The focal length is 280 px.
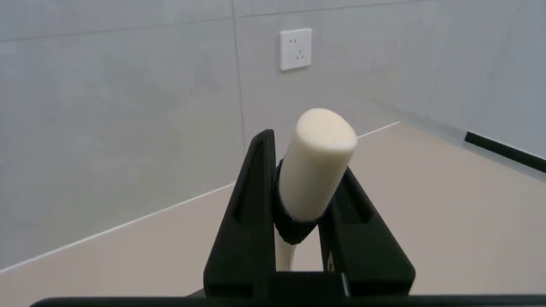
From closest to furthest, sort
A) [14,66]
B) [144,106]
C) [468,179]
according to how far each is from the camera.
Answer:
[14,66] → [144,106] → [468,179]

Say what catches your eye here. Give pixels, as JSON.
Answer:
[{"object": "cream-handled utensil", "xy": [315, 167]}]

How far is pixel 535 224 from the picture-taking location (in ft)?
1.94

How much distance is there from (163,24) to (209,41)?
8.6cm

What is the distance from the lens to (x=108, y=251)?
21.30 inches

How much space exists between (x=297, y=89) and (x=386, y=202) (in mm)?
342

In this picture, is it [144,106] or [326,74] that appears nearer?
[144,106]

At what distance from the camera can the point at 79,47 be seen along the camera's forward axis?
0.43m

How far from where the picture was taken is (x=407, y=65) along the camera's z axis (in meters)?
0.90

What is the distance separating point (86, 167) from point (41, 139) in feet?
0.27

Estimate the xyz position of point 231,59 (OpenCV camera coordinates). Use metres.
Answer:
(-0.086, -0.191, 0.574)

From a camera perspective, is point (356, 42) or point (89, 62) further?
point (356, 42)

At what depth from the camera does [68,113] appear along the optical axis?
1.507 feet

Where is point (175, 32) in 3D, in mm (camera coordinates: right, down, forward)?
(-172, -213, 493)

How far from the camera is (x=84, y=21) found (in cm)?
41.9

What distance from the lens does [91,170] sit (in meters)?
0.52

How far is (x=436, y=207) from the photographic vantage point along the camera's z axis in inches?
24.83

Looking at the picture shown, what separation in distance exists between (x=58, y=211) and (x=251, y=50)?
49.3 cm
